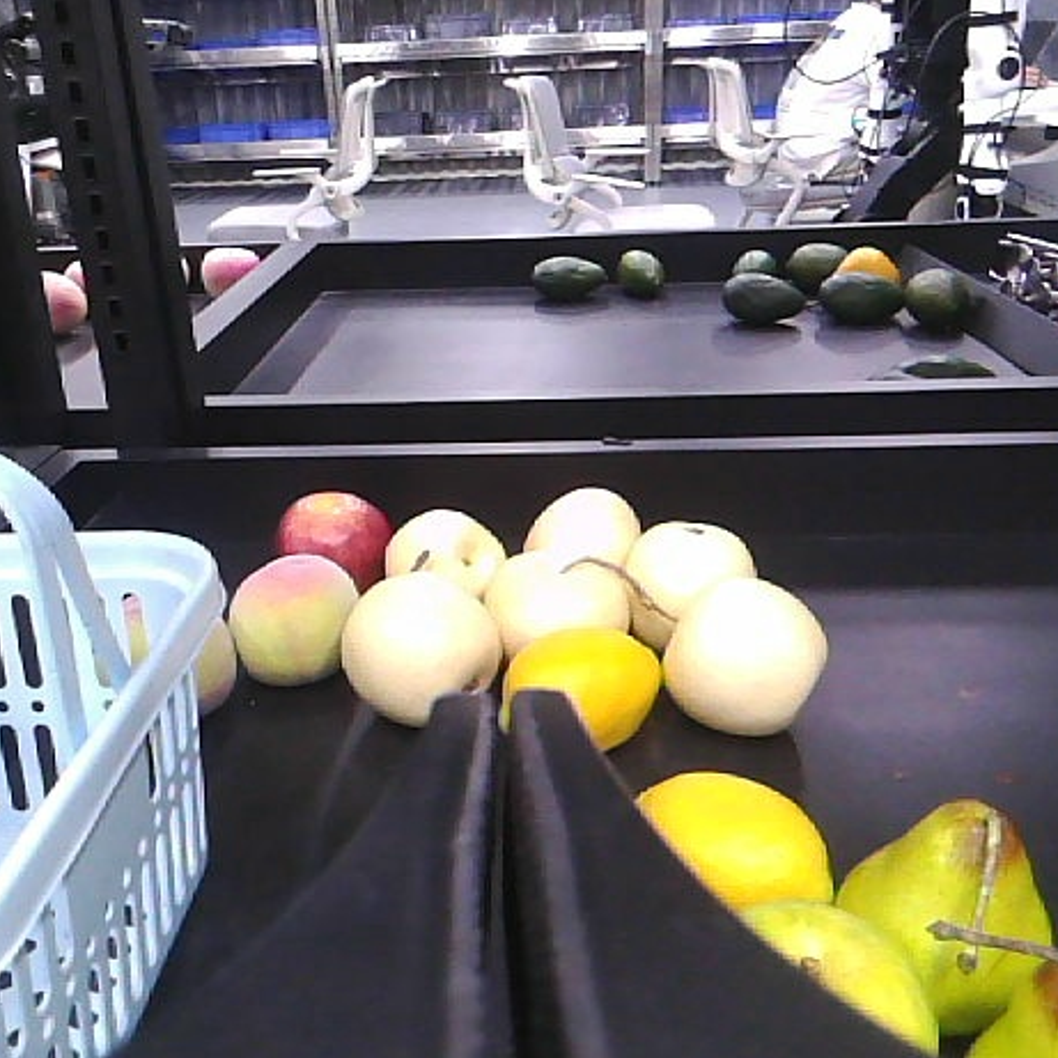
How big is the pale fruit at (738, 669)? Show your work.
Physical span ~ 7.9 cm
Opposite edges: (710, 726), (779, 588)
Span in pixels = sqrt((779 - 710)**2 + (726 - 588)**2) = 154 px
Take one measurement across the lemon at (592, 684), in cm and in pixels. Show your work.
Physical span ~ 7.4 cm
Opposite edges: (512, 659), (653, 703)
Span in pixels = sqrt((653 - 512)**2 + (703 - 659)**2) = 148 px
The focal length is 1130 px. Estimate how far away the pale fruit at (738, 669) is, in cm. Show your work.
Depth = focal length * physical span / span in pixels = 1130 * 7.9 / 154 = 58.0 cm
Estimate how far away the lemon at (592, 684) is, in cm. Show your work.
Depth = focal length * physical span / span in pixels = 1130 * 7.4 / 148 = 56.5 cm
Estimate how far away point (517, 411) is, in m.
0.905
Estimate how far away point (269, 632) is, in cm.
63.5
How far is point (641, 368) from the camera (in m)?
1.188
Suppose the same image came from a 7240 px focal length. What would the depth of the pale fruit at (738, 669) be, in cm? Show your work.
Depth = focal length * physical span / span in pixels = 7240 * 7.9 / 154 = 371.4 cm
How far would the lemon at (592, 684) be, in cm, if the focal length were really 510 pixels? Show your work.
Depth = focal length * physical span / span in pixels = 510 * 7.4 / 148 = 25.5 cm
